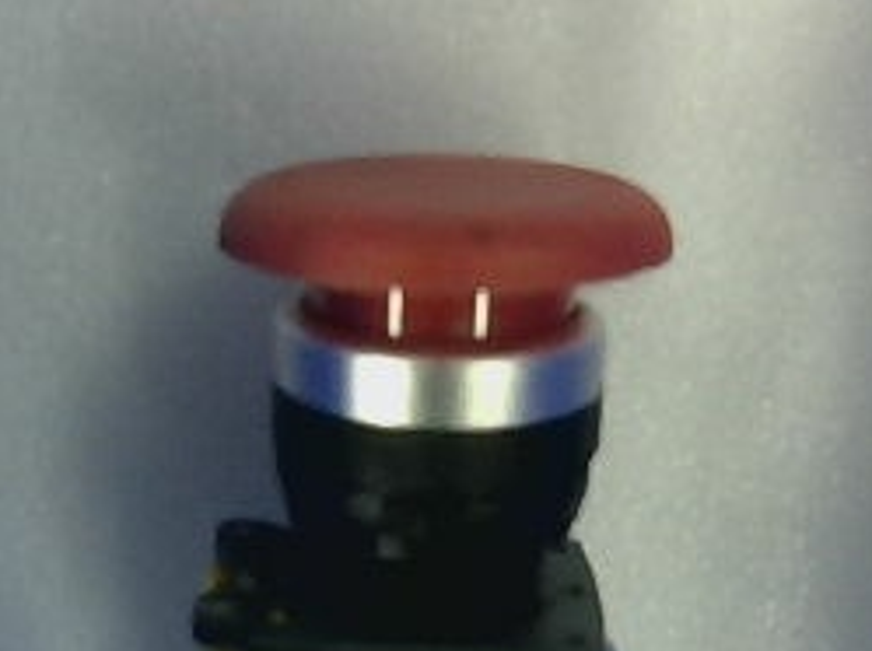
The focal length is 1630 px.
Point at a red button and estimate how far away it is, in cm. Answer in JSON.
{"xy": [418, 250], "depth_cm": 13.1}
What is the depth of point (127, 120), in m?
0.163
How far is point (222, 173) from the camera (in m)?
0.165
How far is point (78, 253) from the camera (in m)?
0.167
